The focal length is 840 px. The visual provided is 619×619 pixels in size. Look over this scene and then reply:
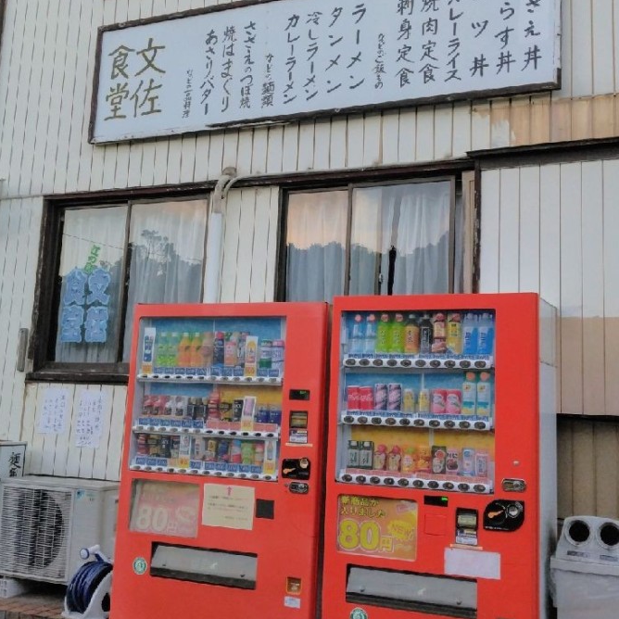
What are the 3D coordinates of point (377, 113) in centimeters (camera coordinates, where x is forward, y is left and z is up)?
(697, -57, 163)

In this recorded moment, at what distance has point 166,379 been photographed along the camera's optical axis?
5922 mm

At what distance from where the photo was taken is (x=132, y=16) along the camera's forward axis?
8.45 m

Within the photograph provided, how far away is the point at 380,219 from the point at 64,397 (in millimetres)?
3505

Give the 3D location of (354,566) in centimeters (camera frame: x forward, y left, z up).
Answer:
(517, -27, -155)

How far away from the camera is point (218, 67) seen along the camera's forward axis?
306 inches

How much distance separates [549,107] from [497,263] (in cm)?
126

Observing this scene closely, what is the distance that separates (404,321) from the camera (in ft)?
17.4

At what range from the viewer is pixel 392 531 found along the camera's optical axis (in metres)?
5.10

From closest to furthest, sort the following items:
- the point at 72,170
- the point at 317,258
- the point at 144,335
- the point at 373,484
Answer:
the point at 373,484 < the point at 144,335 < the point at 317,258 < the point at 72,170

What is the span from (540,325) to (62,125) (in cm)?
570

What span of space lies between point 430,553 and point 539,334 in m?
1.43

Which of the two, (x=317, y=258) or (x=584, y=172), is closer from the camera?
(x=584, y=172)

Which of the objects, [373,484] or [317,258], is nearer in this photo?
[373,484]

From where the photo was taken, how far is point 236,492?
18.2 ft

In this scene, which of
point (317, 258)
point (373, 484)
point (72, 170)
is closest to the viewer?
point (373, 484)

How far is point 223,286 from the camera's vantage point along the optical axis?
7.46 m

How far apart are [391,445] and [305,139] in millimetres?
3134

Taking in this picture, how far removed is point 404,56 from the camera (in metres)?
6.83

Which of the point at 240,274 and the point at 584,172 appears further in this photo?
the point at 240,274

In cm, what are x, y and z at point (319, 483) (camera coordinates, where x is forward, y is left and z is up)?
(536, -6, -109)

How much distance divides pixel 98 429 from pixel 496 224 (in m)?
4.07

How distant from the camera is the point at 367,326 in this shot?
5403mm
